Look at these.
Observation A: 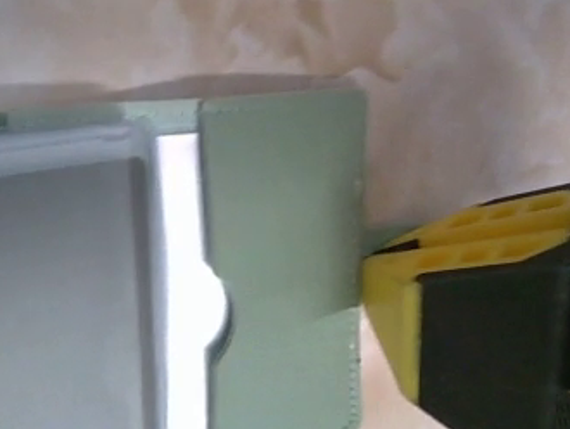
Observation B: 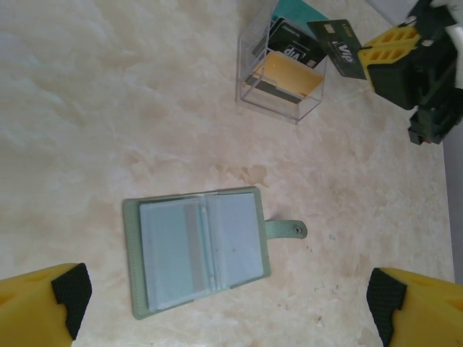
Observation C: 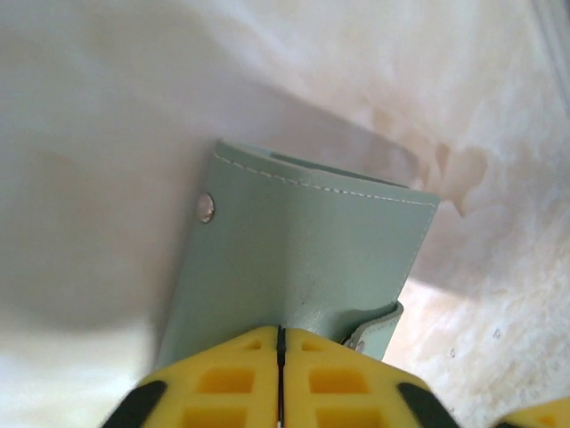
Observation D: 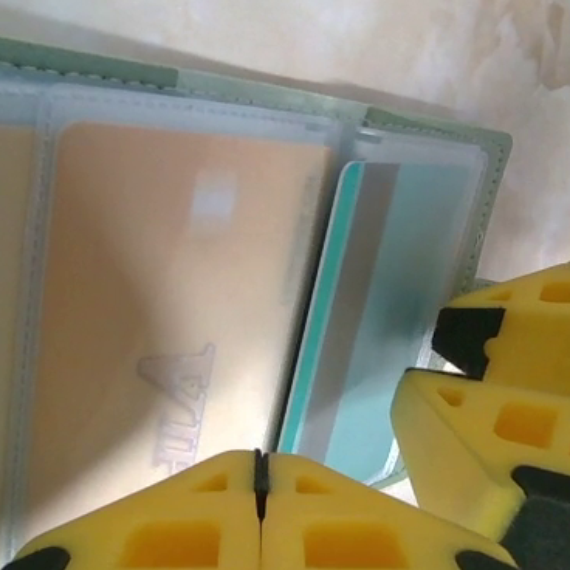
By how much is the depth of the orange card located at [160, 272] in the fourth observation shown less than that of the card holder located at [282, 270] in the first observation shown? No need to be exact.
0.08 m
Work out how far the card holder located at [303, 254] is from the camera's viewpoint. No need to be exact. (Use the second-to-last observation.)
about 0.09 m
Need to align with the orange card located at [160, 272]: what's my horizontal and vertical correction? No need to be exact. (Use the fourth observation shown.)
0.02 m left, 0.03 m up
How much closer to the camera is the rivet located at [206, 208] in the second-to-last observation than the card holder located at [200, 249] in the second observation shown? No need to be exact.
0.20 m
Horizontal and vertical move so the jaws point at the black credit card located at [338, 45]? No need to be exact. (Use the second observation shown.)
0.11 m right, 0.07 m up
